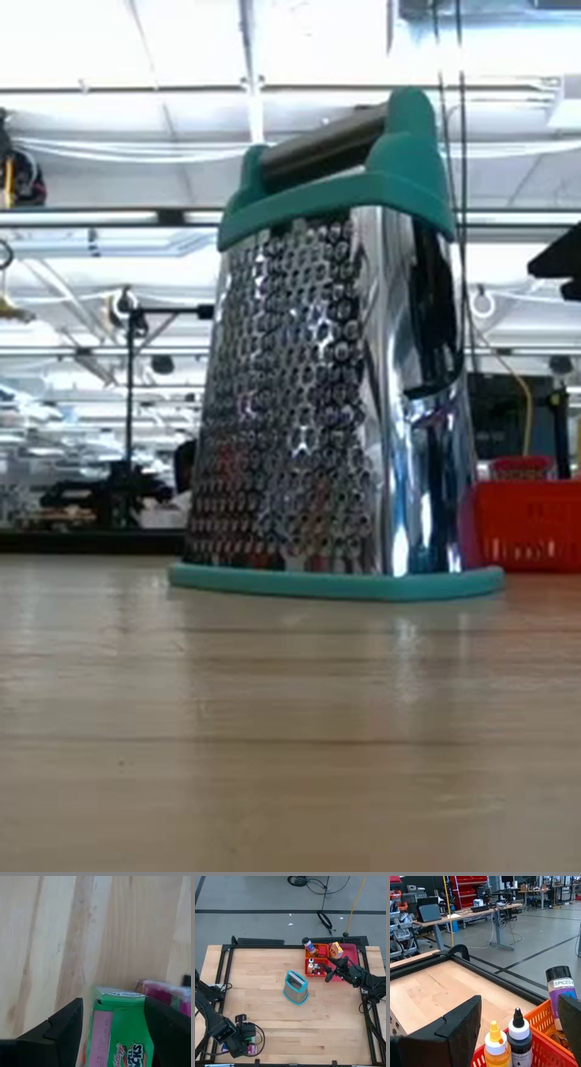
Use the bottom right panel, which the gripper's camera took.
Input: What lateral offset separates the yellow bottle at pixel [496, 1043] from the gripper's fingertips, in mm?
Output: My estimate is 18 millimetres to the left.
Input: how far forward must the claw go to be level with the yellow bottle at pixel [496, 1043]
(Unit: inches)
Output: Something like 2.4 inches.
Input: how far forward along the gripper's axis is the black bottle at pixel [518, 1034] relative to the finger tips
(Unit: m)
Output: Estimated 0.077 metres.
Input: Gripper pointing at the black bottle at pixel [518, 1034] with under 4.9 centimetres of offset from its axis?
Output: No
